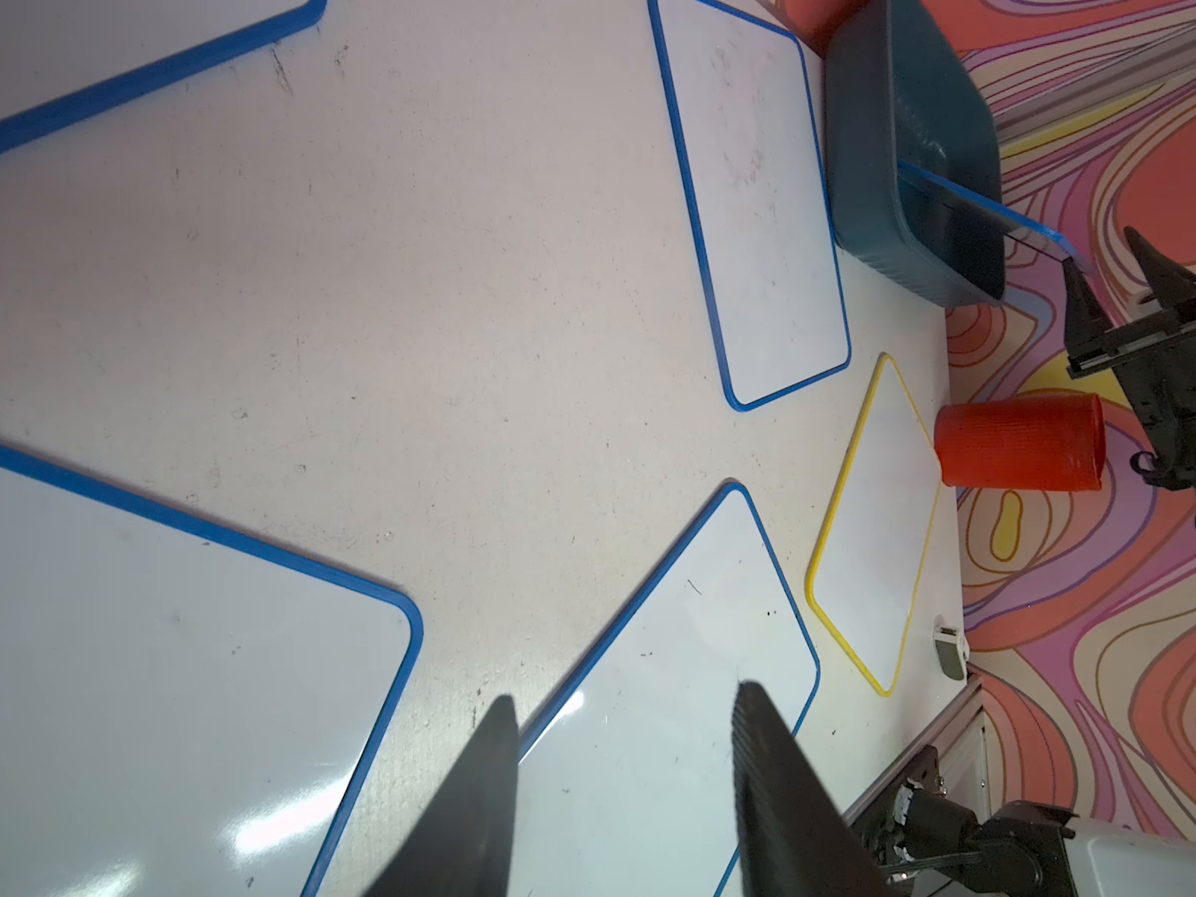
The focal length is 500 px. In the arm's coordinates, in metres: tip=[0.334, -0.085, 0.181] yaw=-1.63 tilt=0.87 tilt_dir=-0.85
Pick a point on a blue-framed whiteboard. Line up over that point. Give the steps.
Blue-framed whiteboard: at (31, 45)
Going straight down, the gripper lands at: (371, 593)
Gap right in the image ≈ -0.114 m
Gap up in the image ≈ 0.179 m
Image right, in the arm's axes = (cos(yaw), sin(yaw)) = (cos(-1.63), sin(-1.63)) = (-0.059, -0.998)
Image up, in the arm's axes = (-sin(yaw), cos(yaw)) = (0.998, -0.059)
Move = gap right × image right + gap up × image up = -0.114 × (-0.059, -0.998) + 0.179 × (0.998, -0.059) = (0.185, 0.103) m
Goal = tip + move = (0.334, -0.085) + (0.185, 0.103) = (0.519, 0.018) m
Distance to move = √(0.185² + 0.103²) = 0.212 m
Lined up before moving (within 0.02 m)? 0.212 ≥ 0.02, so no
